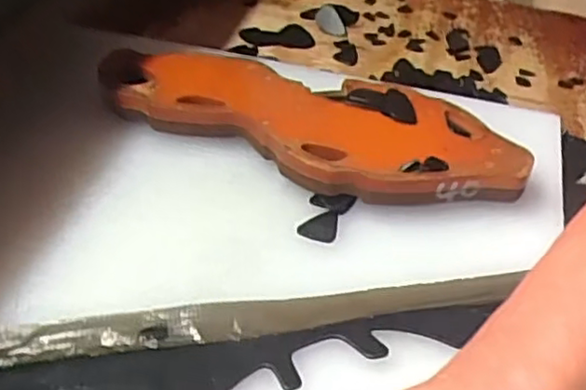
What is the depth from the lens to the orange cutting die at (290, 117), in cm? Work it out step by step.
Edge pixels: (104, 90), (533, 166)
Actual size across the line of sight: about 29.9 cm
Size in pixels = sqrt((533 - 104)^2 + (166 - 90)^2) = 436 px
Focal length: about 670 px
Depth = focal length * actual size / size in pixels = 670 * 29.9 / 436 = 45.9 cm
